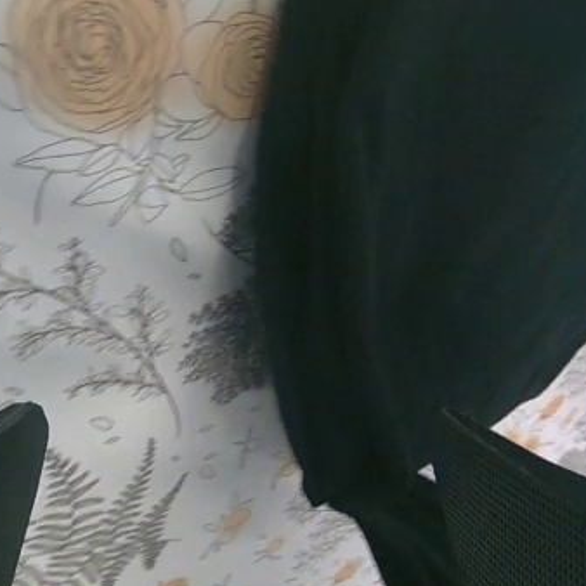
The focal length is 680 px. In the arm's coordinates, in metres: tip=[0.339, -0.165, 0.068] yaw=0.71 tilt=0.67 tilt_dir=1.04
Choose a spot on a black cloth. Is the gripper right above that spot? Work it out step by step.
Black cloth: at (500, 89)
Where the gripper would land: (111, 301)
Error right in the image ≈ 0.128 m
Error up in the image ≈ 0.037 m
Image right, in the arm's axes = (cos(yaw), sin(yaw)) = (cos(0.71), sin(0.71)) = (0.758, 0.652)
Image up, in the arm's axes = (-sin(yaw), cos(yaw)) = (-0.652, 0.758)
Move = error right × image right + error up × image up = 0.128 × (0.758, 0.652) + 0.037 × (-0.652, 0.758) = (0.073, 0.112) m
Target = tip + move = (0.339, -0.165) + (0.073, 0.112) = (0.412, -0.053) m
Length of the move = √(0.073² + 0.112²) = 0.134 m
Lined up (within 0.02 m)? 0.134 ≥ 0.02, so no
